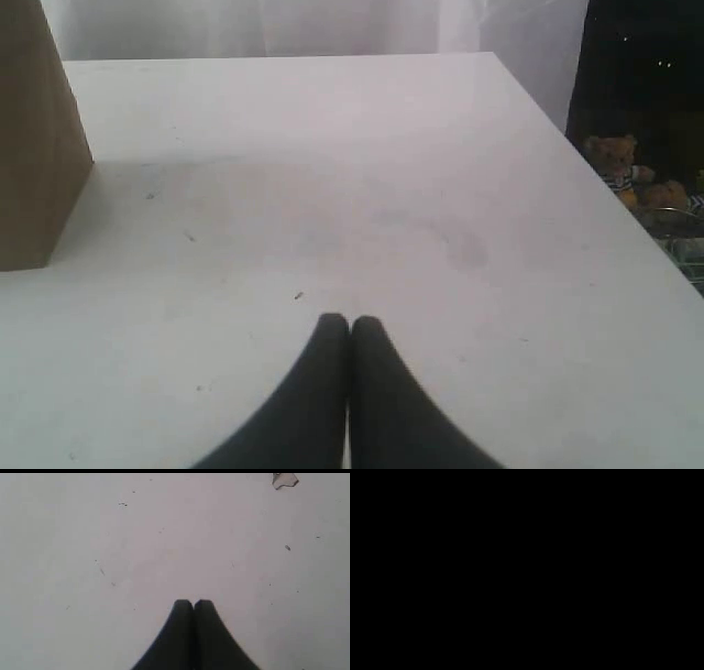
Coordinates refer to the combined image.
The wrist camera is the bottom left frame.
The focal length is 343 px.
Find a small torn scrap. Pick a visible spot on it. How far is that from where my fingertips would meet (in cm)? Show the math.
Where the fingertips would meet: pixel (193, 625), depth ~ 12.0 cm
Small torn scrap: pixel (285, 479), depth ~ 27.5 cm
Ahead = object depth - fingertip depth = 27.5 - 12.0 = 15.5 cm
Right of the fingertips ~ 7.5 cm
Down from the fingertips ~ -7.4 cm
Distance = sqrt(ahead**2 + right**2 + down**2) = sqrt(15.5**2 + 7.5**2 + (-7.4)**2) = 18.7 cm
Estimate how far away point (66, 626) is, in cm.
23.5
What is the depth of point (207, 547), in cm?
25.0
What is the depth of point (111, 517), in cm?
28.9
